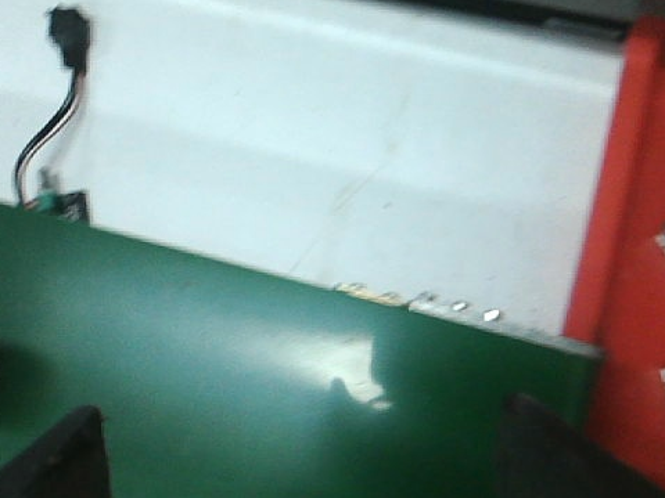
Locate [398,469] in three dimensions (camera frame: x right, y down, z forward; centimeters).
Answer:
(2.7, 9.0, 28.0)

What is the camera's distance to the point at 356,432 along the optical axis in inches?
11.19

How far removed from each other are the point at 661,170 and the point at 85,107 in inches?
12.51

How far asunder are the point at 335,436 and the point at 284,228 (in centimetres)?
12.9

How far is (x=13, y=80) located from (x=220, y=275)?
8.41 inches

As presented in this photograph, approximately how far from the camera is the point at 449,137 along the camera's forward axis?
374 millimetres

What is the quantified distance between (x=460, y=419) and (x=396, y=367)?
0.03 metres

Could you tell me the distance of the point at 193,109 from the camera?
0.39 metres

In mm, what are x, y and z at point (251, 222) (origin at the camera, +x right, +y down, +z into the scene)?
(-45, -15, 377)

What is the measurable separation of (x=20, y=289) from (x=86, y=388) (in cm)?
5.7

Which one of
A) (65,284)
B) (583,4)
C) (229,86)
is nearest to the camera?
(65,284)

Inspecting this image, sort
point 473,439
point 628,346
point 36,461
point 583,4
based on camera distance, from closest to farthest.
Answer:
1. point 36,461
2. point 473,439
3. point 628,346
4. point 583,4

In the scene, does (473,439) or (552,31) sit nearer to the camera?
(473,439)

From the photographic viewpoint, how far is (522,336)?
282 mm

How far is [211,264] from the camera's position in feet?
1.00

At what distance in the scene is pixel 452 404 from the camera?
0.28m

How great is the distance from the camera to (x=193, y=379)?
29.6cm

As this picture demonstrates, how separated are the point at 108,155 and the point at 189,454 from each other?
19.0 centimetres

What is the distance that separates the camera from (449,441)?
279 mm

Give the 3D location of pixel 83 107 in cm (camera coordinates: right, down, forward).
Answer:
(-14.8, -8.4, 40.2)

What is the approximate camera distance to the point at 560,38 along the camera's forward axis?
379 millimetres

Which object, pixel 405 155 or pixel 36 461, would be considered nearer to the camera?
pixel 36 461
